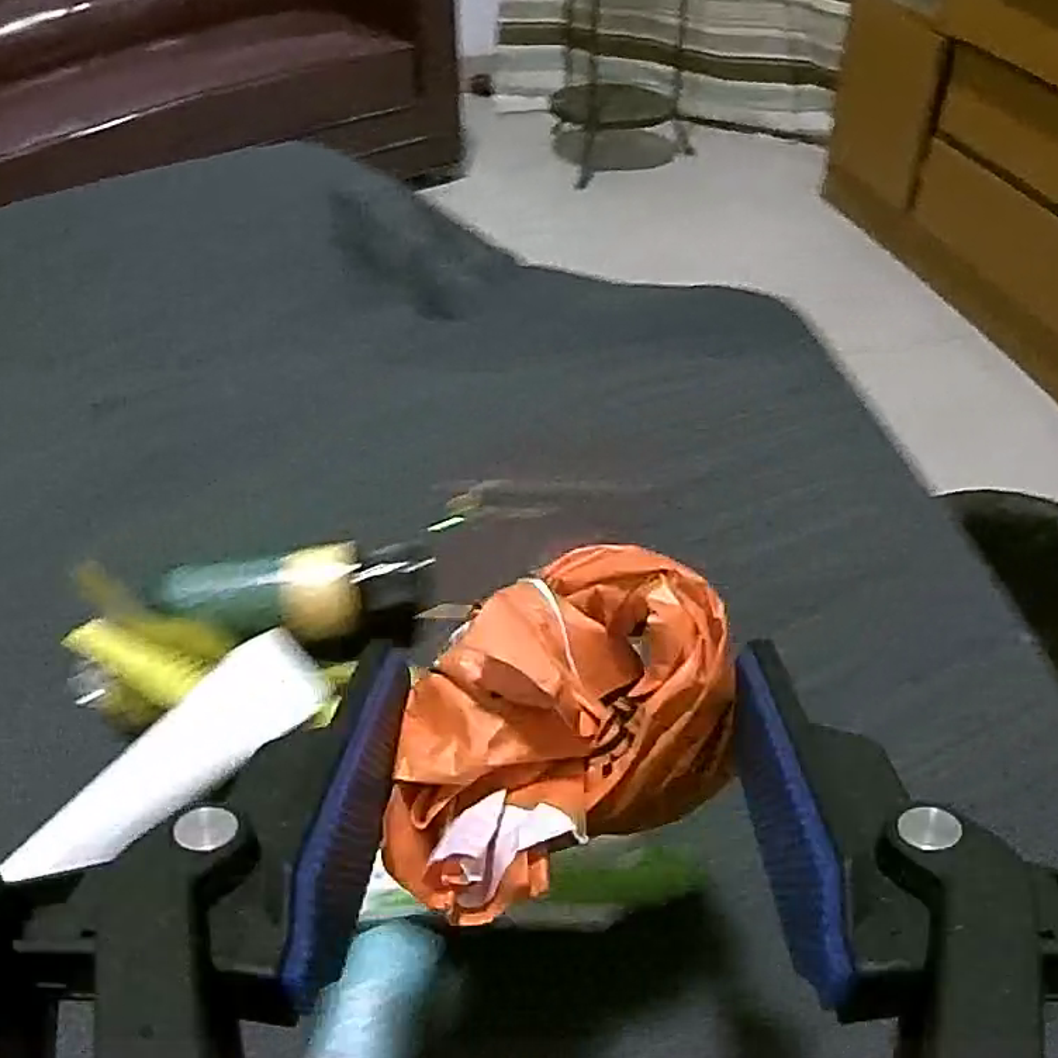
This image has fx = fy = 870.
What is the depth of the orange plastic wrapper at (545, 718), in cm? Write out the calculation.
True span ≈ 3.3 cm
Opposite edges: (481, 605), (610, 833)
Apparent span = √((610 − 481)² + (833 − 605)²) = 262 px
Depth = focal length × true span ÷ apparent span = 870 × 3.3 ÷ 262 = 11.0 cm
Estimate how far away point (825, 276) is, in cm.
152.3
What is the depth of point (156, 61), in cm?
149.9
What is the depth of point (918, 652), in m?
0.206
